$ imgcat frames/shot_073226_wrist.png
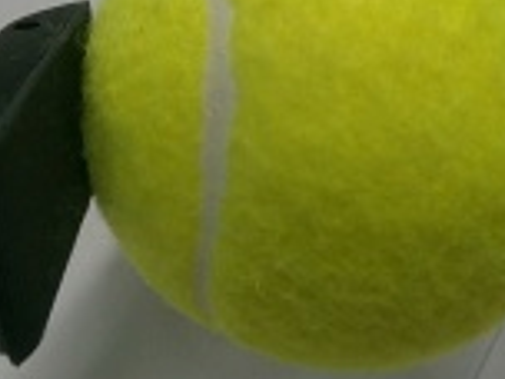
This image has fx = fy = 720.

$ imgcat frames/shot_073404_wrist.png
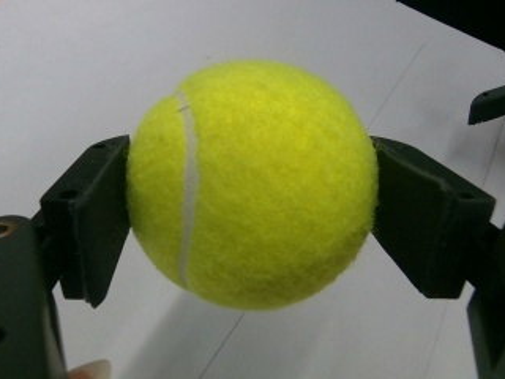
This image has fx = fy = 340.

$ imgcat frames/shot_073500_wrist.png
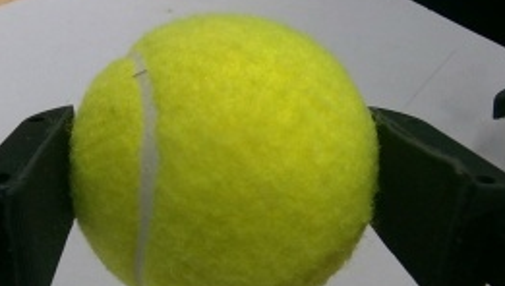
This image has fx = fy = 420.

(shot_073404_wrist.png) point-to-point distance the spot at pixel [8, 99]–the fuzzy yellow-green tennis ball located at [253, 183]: 22 centimeters
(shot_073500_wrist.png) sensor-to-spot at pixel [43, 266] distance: 8 centimeters
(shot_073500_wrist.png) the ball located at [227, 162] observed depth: 8 centimeters
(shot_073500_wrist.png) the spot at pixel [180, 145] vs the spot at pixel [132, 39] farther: The spot at pixel [132, 39]
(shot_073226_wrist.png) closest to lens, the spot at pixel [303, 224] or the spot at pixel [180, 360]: The spot at pixel [303, 224]
